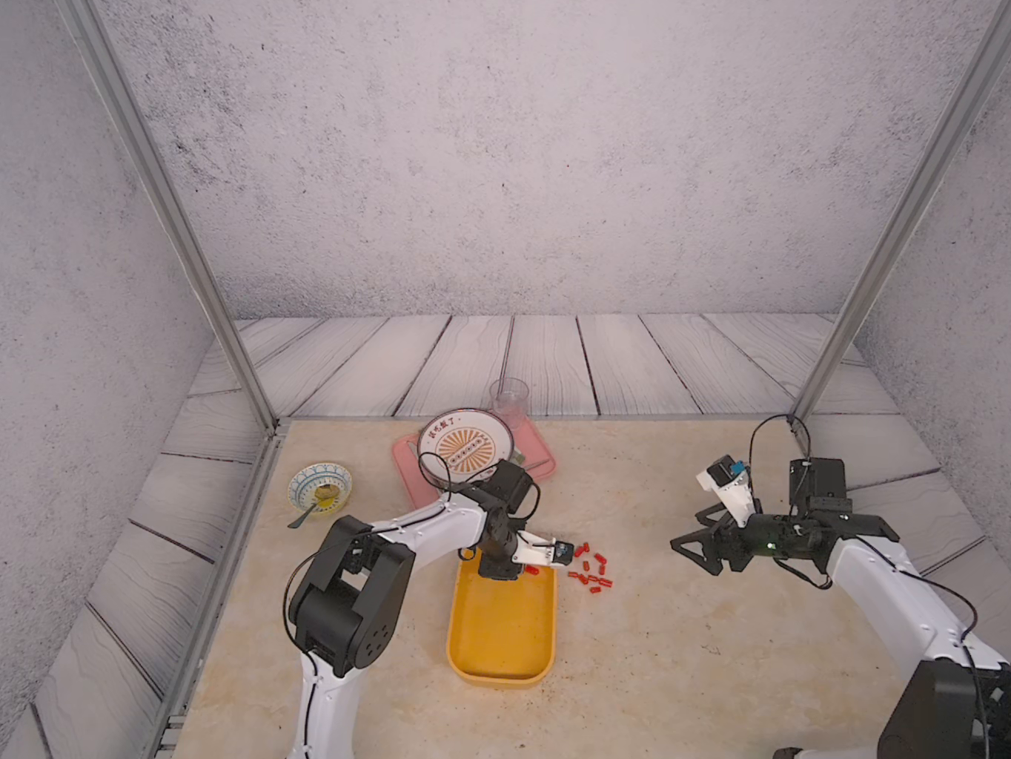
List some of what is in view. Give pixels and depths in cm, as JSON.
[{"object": "clear plastic cup", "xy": [509, 396], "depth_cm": 122.3}]
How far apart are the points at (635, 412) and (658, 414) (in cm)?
5.3
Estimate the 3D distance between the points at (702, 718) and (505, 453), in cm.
58.1
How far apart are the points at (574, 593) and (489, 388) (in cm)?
46.4
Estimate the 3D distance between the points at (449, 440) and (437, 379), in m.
0.134
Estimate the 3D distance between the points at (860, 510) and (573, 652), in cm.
63.0
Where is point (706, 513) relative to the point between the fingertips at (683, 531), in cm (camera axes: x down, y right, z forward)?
-2.6, 3.9, 0.9
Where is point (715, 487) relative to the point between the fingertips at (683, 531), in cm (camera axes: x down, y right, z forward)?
-7.1, 1.7, -8.4
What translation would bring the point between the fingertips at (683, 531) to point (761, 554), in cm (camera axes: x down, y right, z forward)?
1.8, 7.2, -10.0
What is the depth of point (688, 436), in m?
1.215
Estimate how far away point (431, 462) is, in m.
1.138
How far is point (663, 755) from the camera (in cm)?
80.5
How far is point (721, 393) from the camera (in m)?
1.233
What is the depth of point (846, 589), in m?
0.580
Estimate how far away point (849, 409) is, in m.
1.111
